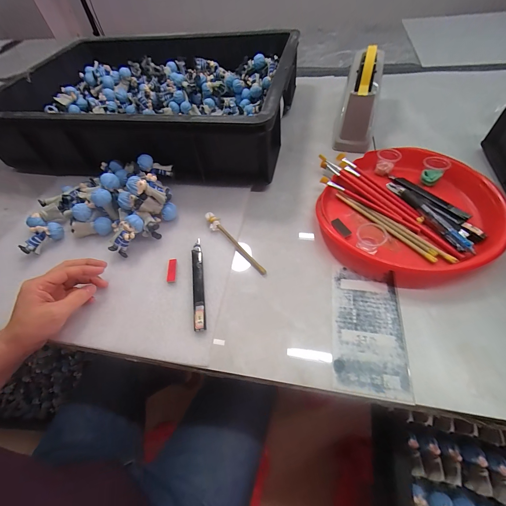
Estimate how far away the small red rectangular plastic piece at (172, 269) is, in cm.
36.7
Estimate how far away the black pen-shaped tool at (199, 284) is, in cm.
35.1
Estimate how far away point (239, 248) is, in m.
0.376
